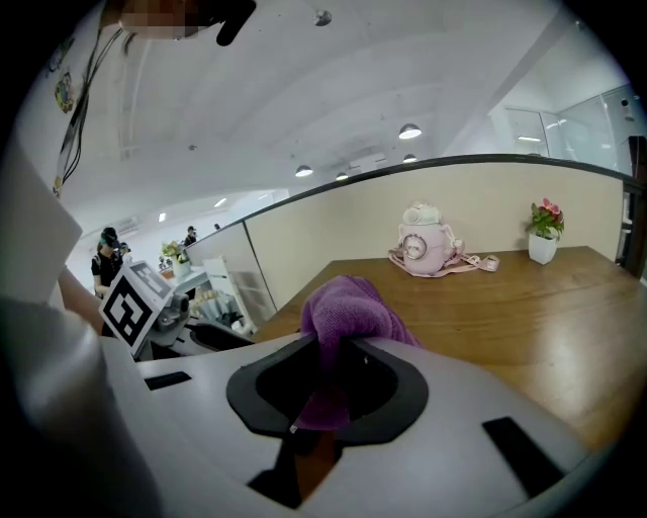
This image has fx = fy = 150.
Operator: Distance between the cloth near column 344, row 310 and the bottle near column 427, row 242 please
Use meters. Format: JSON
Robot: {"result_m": 0.276}
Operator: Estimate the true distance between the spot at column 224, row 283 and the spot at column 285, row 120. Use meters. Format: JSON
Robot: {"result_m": 4.006}
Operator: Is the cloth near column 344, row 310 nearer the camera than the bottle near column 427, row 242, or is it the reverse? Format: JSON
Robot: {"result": "cloth"}
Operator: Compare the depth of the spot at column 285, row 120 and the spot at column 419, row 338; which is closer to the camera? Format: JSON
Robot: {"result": "spot at column 419, row 338"}
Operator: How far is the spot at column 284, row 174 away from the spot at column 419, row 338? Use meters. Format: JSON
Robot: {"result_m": 5.598}
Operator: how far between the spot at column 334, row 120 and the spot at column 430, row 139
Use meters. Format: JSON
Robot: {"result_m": 2.903}
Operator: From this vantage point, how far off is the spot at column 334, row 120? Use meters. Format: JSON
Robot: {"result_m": 3.129}
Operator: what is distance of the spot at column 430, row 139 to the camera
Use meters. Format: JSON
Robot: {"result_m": 3.414}
